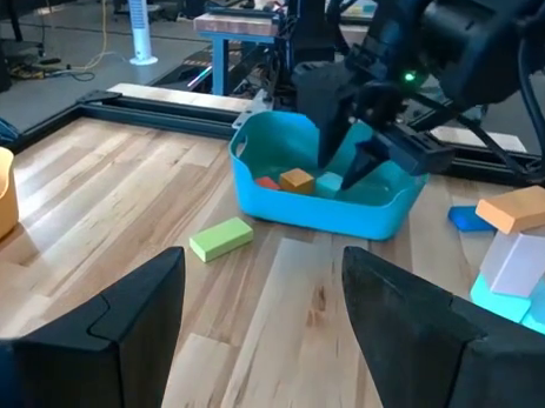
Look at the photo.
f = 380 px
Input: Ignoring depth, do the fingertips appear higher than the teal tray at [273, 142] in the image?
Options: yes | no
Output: no
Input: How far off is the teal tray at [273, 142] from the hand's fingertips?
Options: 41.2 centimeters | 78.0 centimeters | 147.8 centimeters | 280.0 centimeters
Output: 41.2 centimeters
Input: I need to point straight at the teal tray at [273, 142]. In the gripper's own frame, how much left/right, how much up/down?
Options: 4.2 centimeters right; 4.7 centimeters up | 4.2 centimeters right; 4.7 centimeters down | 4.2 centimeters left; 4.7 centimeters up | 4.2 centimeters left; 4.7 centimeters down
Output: 4.2 centimeters right; 4.7 centimeters down
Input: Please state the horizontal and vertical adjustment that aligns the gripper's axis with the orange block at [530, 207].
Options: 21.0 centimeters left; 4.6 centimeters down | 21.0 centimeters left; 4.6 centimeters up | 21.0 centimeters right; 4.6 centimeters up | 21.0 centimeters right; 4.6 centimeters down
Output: 21.0 centimeters right; 4.6 centimeters down
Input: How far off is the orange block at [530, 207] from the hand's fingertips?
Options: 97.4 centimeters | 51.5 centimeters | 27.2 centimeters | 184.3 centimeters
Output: 27.2 centimeters
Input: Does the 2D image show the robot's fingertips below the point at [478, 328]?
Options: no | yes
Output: no
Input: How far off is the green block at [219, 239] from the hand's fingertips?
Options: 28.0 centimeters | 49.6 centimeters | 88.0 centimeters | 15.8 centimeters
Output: 28.0 centimeters
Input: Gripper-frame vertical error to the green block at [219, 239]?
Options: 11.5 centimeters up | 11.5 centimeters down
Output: 11.5 centimeters down
